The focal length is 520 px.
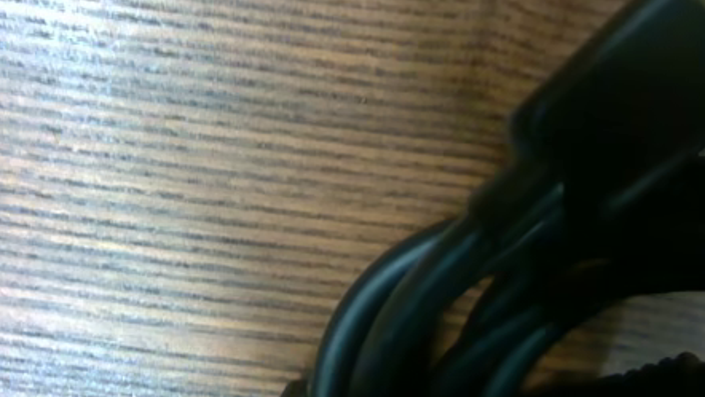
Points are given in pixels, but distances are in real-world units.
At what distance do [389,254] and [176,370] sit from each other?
4.6 cm

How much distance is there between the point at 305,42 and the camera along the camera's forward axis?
81 millimetres

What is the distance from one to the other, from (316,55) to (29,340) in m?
0.073

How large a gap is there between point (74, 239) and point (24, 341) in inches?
0.92

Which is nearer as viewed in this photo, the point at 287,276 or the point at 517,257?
the point at 517,257

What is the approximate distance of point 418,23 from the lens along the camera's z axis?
0.263 ft

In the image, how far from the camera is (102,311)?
0.091m

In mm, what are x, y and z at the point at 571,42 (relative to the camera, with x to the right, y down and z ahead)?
(34, -24, 81)

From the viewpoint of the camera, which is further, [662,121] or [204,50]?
[204,50]

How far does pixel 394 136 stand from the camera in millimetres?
84

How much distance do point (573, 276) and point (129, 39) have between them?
77 millimetres

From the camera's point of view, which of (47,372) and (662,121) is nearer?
(662,121)

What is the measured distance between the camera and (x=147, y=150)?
8.4 cm

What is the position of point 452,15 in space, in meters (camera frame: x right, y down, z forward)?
(0.015, -0.028, 0.080)

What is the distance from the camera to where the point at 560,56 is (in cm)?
8.2

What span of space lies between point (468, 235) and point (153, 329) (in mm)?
60

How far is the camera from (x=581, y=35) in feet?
0.266

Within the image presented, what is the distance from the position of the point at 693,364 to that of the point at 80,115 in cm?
11.3

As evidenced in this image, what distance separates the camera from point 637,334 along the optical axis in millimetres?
93

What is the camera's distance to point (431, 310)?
71 millimetres

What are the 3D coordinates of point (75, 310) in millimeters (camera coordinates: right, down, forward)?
(-50, 20, 91)
